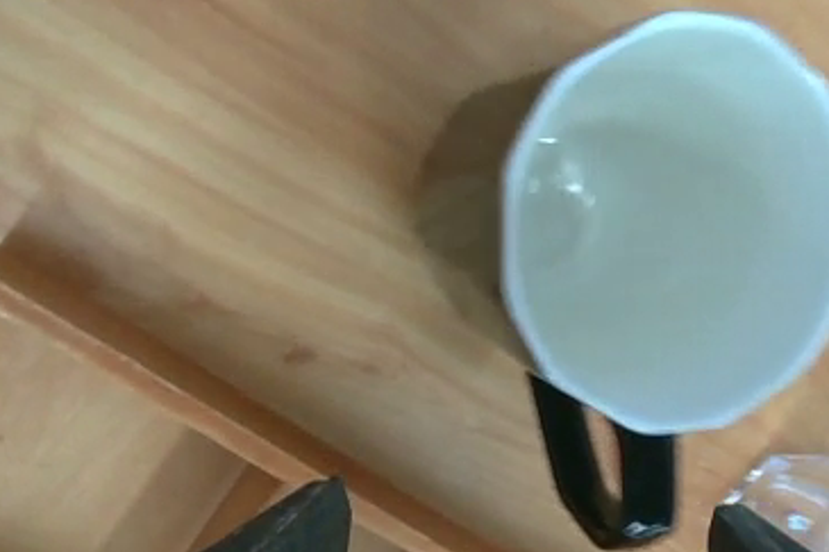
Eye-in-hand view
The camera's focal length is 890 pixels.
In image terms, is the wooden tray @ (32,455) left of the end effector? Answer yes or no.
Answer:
yes
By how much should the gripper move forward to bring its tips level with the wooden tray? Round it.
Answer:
6cm
